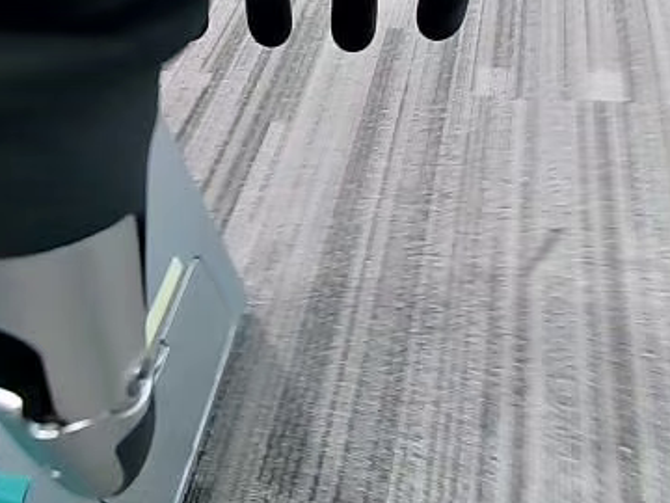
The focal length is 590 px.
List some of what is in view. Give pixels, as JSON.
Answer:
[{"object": "washer", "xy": [185, 388]}]

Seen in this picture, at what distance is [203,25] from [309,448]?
41.7 cm

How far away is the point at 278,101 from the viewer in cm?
73.3

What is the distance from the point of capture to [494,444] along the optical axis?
1.403ft

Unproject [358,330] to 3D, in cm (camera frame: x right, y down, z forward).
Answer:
(1.9, 6.6, 49.7)

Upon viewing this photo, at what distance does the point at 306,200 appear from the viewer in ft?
2.007

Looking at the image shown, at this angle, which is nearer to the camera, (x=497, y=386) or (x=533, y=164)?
(x=497, y=386)

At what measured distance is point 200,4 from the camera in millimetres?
60

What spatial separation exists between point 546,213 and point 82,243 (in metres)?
0.536

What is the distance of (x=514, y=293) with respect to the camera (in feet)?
1.640

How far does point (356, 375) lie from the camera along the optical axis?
18.63 inches

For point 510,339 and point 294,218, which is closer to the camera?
point 510,339

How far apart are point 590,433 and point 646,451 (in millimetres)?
35

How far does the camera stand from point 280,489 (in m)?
0.430

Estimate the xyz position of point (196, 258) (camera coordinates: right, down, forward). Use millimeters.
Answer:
(-107, 5, 446)

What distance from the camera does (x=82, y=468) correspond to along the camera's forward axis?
0.088 m

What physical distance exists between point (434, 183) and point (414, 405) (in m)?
0.240
